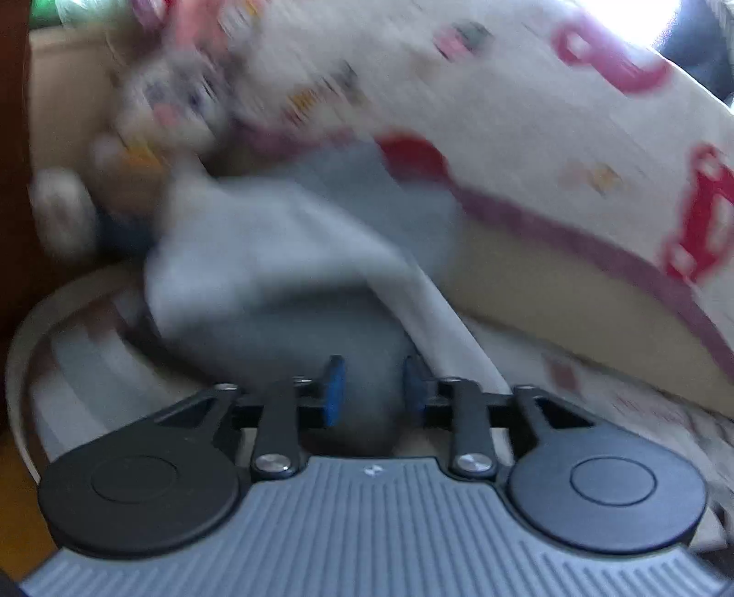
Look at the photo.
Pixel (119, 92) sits 365 millimetres from the camera.
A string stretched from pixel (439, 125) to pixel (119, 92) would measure 507 millimetres.
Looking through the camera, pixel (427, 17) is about 384 millimetres away.
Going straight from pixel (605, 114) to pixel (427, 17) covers 294 millimetres.
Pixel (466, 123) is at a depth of 431 millimetres.
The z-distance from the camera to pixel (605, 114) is 352 millimetres.
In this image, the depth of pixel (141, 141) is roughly 359 millimetres.
